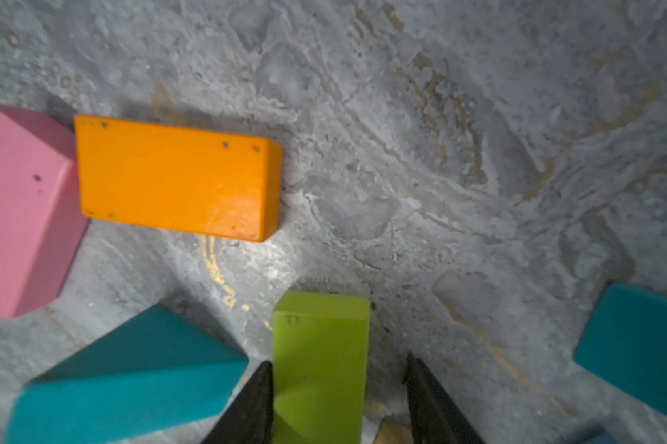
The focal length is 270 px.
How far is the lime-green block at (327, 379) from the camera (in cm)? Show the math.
True span ~ 2.7 cm
Edges: (273, 378), (365, 381)
Span in the image = sqrt((365 - 273)**2 + (381 - 378)**2) = 92 px
Distance = focal length * true span / span in the image = 270 * 2.7 / 92 = 7.9 cm
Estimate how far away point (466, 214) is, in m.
0.086
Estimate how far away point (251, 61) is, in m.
0.083
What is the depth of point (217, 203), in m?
0.078
